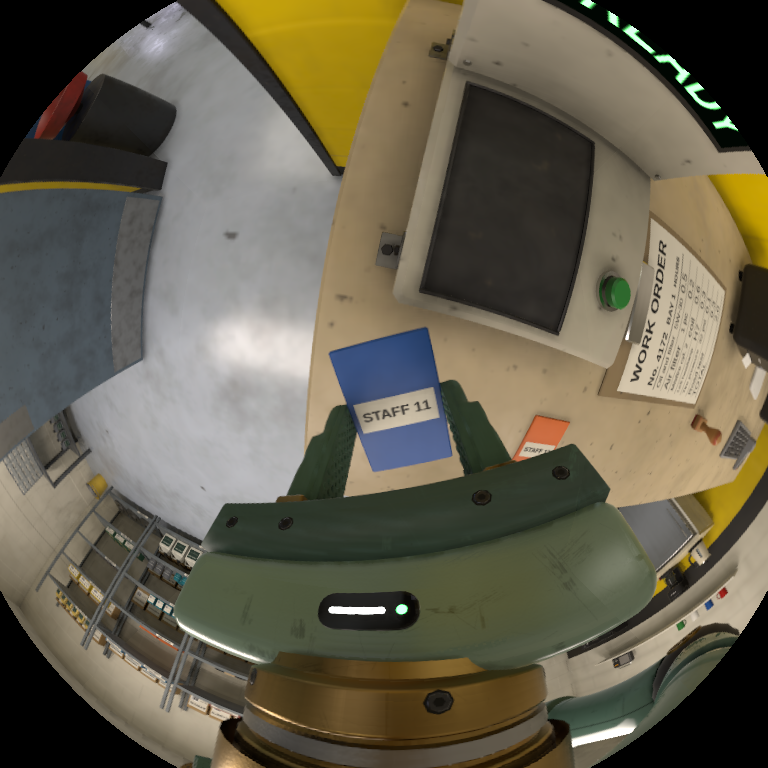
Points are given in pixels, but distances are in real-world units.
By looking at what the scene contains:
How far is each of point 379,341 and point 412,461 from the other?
0.265 feet

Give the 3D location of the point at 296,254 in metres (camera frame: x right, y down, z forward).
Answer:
(-0.368, -0.544, 0.970)

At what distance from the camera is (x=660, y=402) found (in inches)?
8.92

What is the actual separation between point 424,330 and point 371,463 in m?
0.091

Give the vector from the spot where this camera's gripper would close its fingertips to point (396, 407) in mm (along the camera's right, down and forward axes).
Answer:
(0, -1, -4)

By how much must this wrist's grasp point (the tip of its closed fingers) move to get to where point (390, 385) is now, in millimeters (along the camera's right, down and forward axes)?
(-4, -13, -9)

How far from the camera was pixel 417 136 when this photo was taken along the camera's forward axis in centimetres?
14.3

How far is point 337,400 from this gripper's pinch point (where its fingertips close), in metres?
0.106

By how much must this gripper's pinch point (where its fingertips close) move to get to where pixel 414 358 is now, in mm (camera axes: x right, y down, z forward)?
(9, -27, -16)

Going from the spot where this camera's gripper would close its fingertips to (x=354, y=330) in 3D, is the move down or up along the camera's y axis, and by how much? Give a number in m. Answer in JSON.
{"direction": "up", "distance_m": 0.059}

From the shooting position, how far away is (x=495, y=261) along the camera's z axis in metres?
0.141

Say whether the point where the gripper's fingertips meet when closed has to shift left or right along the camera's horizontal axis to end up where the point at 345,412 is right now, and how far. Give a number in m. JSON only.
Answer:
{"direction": "left", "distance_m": 0.029}

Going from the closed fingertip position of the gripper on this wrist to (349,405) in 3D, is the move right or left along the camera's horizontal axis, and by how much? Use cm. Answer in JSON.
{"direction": "left", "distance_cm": 2.7}

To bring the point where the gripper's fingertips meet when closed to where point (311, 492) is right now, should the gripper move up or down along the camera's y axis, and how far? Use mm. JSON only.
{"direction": "down", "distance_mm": 26}

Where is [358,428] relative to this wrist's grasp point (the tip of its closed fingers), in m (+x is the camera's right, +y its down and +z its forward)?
(-0.023, 0.013, 0.003)

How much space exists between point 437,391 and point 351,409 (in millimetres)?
50

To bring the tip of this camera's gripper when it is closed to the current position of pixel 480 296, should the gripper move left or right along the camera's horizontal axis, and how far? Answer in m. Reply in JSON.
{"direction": "right", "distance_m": 0.053}

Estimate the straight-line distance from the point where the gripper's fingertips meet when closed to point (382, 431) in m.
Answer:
0.017

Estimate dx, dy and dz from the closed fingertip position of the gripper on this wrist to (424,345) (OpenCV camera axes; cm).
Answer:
(1.3, -3.4, -1.9)

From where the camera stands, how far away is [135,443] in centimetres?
153.4
